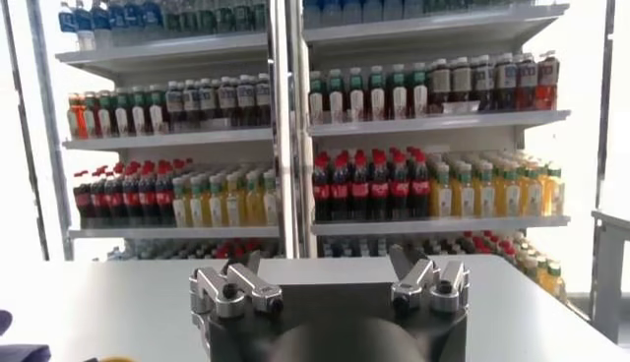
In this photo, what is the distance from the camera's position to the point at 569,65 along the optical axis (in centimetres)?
139.0

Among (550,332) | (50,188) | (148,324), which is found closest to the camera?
(550,332)

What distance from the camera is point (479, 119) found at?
1099mm

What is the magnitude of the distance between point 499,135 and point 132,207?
1.574m

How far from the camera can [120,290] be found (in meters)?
0.582

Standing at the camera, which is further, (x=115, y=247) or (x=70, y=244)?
(x=70, y=244)

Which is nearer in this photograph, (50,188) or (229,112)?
(229,112)

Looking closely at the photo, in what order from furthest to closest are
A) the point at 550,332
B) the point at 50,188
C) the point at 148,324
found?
1. the point at 50,188
2. the point at 148,324
3. the point at 550,332

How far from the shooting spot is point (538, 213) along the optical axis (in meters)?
1.114

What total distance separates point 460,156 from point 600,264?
1.802 feet

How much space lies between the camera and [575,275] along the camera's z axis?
4.893ft

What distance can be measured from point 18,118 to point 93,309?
2201mm

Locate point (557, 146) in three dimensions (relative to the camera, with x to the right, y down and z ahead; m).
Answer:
(1.012, -0.165, 1.371)

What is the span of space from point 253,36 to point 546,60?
3.285 ft

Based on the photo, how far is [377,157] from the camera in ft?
3.872

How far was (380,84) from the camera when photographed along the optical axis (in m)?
1.164

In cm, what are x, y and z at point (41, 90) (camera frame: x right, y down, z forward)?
(-166.2, -56.5, 194.5)

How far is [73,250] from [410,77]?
2.247 m

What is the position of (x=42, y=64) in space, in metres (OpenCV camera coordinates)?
(-1.636, -0.716, 1.922)

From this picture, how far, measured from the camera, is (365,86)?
1.185m

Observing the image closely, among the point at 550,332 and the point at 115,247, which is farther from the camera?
the point at 115,247

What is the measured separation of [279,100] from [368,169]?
1.338 feet

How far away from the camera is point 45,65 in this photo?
192.5 centimetres
